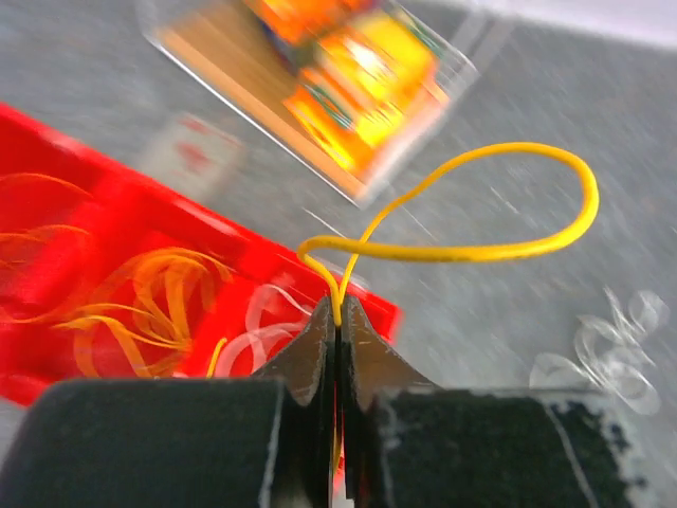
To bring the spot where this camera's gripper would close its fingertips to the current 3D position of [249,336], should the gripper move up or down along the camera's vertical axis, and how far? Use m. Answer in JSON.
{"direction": "down", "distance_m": 0.044}

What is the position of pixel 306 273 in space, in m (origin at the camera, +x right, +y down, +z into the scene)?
(-0.031, 0.015, 0.331)

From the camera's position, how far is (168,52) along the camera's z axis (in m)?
0.453

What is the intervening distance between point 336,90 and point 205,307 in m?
0.242

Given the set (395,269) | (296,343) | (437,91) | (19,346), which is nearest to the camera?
(296,343)

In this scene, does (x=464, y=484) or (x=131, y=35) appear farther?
(x=131, y=35)

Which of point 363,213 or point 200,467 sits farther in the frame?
point 363,213

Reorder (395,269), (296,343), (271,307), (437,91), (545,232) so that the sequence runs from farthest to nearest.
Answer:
1. (545,232)
2. (437,91)
3. (395,269)
4. (271,307)
5. (296,343)

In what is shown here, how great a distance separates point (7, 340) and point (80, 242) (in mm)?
75

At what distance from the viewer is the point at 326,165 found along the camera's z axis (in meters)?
0.444

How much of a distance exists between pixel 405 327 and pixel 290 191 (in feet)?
0.603

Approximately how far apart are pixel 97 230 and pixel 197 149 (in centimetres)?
13.2

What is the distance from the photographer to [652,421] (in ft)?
1.458

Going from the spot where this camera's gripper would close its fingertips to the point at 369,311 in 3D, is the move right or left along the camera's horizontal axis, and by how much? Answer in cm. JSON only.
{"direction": "right", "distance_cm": 2.2}

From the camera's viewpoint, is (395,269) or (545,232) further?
(545,232)

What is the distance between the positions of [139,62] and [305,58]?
180 millimetres

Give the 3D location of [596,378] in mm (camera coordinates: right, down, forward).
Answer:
(273, 134, 447)

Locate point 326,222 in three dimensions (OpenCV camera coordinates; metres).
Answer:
(-0.020, -0.034, 0.432)

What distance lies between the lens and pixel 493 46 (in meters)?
0.614

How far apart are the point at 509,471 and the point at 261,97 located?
476 mm

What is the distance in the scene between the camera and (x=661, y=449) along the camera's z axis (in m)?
0.435

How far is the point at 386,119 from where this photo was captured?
0.433m

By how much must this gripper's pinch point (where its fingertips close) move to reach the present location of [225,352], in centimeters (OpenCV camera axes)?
(-8.6, 5.3, 15.7)

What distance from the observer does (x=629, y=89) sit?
0.662 metres

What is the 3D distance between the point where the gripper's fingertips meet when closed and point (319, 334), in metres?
0.044

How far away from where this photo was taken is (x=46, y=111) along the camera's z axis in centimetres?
40.0

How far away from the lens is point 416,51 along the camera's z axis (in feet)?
1.359
